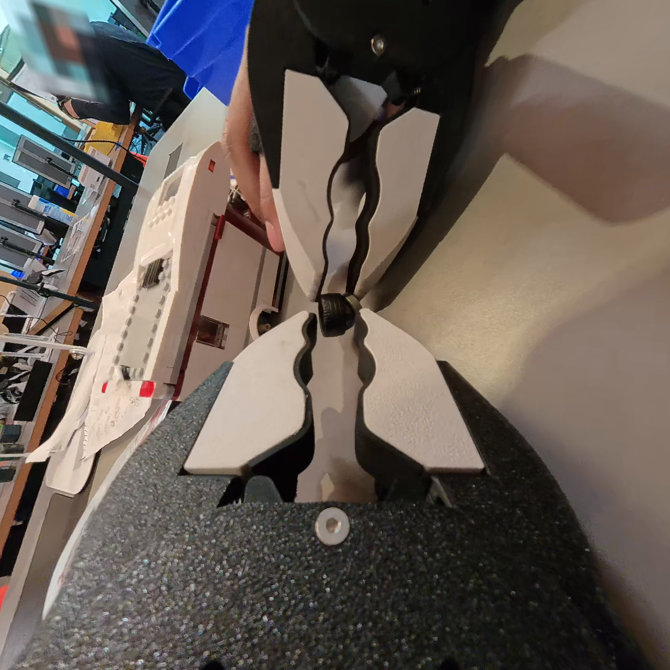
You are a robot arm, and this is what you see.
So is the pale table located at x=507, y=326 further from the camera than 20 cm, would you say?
No

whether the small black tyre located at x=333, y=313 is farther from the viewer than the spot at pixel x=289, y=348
Yes

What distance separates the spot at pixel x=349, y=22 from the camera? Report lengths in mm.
Approximately 101 mm

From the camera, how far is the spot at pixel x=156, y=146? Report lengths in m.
Approximately 0.627 m

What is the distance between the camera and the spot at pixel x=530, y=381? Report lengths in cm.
Approximately 11.0 cm

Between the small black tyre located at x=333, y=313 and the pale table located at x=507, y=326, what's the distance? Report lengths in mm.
Approximately 77 mm

